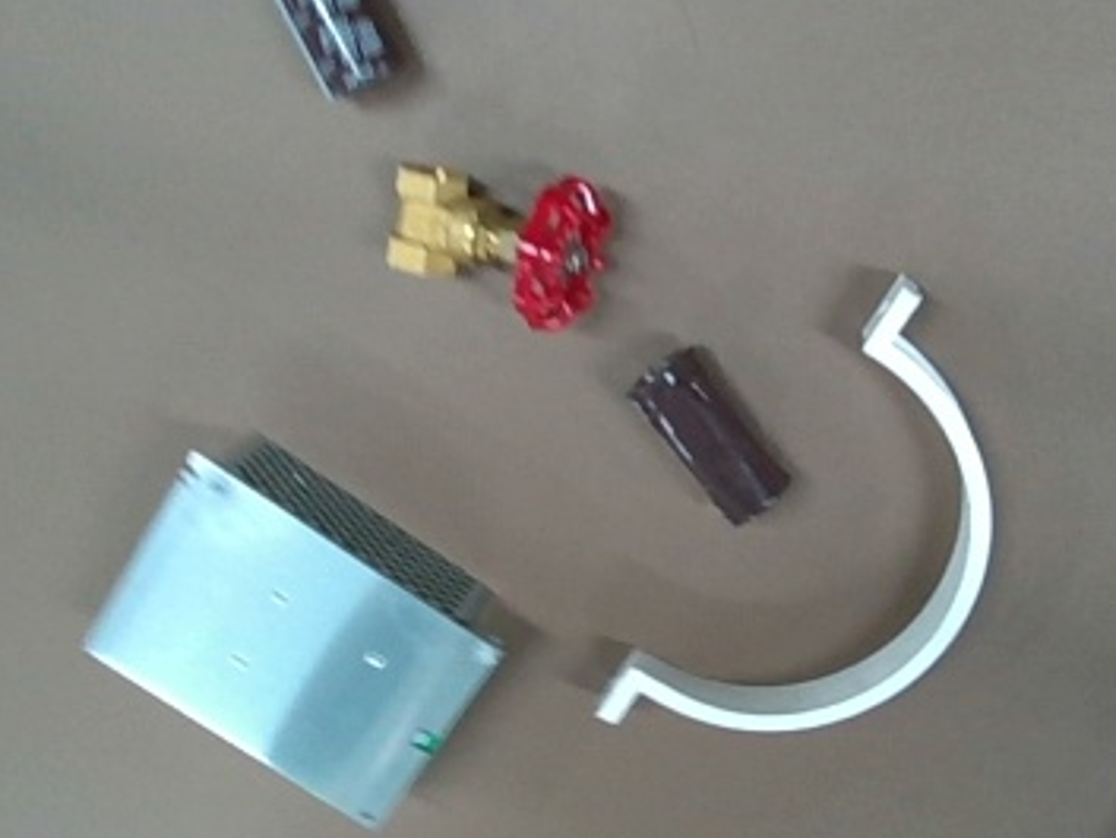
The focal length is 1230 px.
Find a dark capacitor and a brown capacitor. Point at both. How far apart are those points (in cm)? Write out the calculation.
Dark capacitor: at (339, 17), depth ≈ 39.4 cm
Brown capacitor: at (706, 434), depth ≈ 42.8 cm
Offset in the image plane ≈ 17.9 cm
Depth offset = 42.8 − 39.4 = 3.4 cm
Distance = √(offset in the image plane² + depth offset²) = √(17.9² + 3.4²) = 18.2 cm
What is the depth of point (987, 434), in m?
0.446
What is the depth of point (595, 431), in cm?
45.8
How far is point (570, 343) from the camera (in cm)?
44.8
